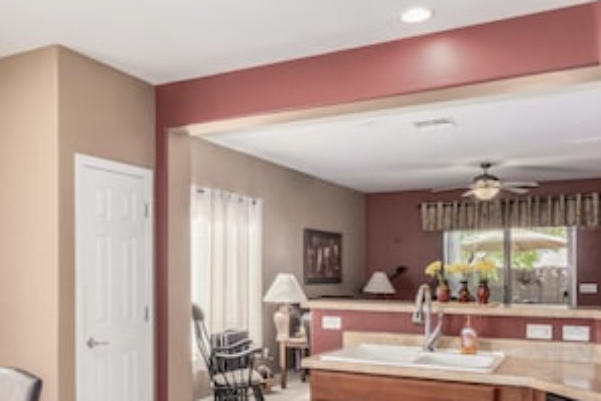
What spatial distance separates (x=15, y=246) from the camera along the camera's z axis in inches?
139

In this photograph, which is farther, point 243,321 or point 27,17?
point 243,321

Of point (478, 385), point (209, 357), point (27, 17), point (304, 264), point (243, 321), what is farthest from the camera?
point (304, 264)

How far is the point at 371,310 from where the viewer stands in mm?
3673

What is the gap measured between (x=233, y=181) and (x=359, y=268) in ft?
12.6

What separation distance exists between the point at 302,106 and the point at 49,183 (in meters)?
1.56

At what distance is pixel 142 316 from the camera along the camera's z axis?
4.02 metres

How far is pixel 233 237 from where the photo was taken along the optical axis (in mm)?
6175

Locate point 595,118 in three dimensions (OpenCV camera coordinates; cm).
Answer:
(239, -63, 541)

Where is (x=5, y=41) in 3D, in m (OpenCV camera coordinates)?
(-1.69, -0.89, 3.47)

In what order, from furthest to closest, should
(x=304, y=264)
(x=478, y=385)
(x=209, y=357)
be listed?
(x=304, y=264) → (x=209, y=357) → (x=478, y=385)

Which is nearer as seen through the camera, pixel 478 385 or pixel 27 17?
pixel 478 385

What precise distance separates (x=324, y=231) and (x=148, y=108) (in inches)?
173

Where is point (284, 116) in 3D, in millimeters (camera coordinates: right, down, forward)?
(-119, -511, 3965)

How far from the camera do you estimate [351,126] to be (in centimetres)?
548

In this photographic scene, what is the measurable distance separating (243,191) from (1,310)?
10.6 feet

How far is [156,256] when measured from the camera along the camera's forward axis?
4.20 m

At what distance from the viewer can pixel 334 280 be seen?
8.52m

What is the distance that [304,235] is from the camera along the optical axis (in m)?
7.74

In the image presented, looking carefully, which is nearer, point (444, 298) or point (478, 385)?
point (478, 385)

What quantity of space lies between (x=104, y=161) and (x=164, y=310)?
112 centimetres

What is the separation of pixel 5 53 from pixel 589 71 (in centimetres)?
320

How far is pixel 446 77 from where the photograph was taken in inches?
136
